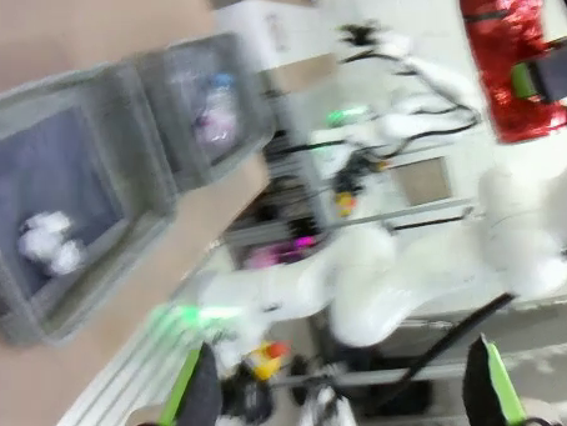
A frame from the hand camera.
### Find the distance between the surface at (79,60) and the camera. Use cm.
54.1 centimeters.

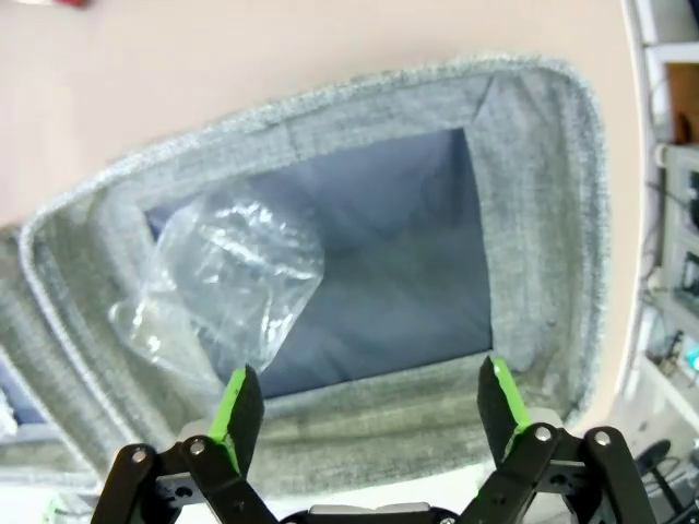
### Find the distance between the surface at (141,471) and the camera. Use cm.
8.4 centimeters.

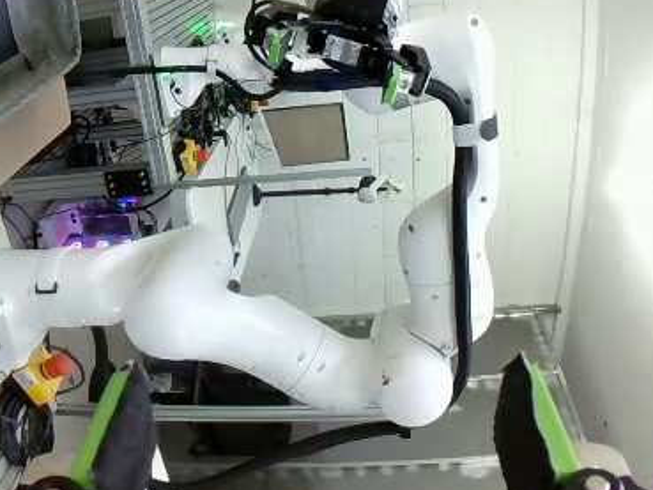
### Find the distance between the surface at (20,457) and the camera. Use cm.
94.0 centimeters.

